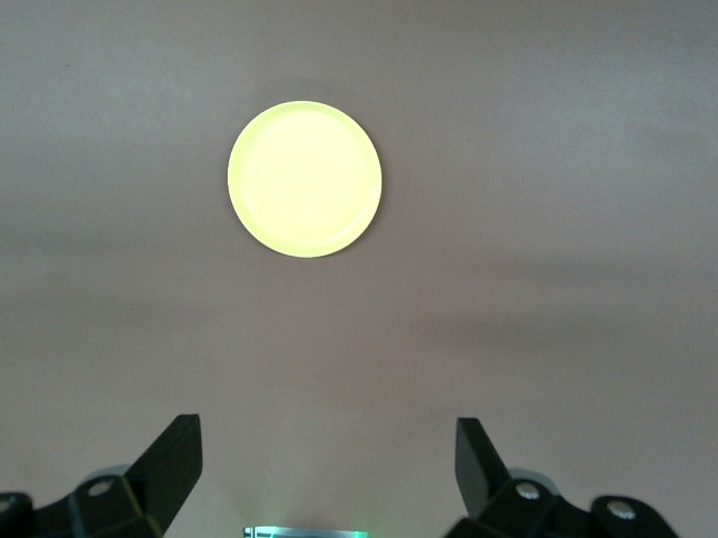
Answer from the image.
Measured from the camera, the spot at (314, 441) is 63.5 cm away.
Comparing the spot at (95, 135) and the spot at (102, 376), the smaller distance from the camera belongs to the spot at (95, 135).
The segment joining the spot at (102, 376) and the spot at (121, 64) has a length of 41.3 cm.
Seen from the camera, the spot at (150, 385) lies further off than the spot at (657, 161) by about 8.2 cm.
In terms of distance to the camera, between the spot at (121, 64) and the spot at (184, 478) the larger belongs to the spot at (121, 64).
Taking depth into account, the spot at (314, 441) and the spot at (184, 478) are 53.2 cm apart.
